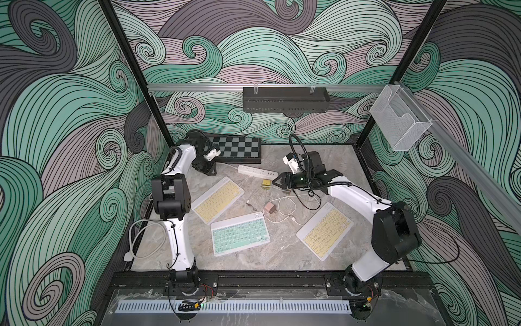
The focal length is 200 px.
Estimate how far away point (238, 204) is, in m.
0.975
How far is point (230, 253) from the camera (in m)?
0.827
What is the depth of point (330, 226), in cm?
89.3
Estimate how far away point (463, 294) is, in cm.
65.3
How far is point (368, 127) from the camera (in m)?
1.150
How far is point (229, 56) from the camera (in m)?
0.877
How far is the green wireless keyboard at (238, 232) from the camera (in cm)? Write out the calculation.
Actual span ≈ 13.9 cm
Endpoints: (235, 217), (241, 248)
Span in the image = √((241 - 235)² + (248 - 217)²) = 32 px
Depth = focal length × actual span / span in the image = 200 × 13.9 / 32 = 86.9 cm
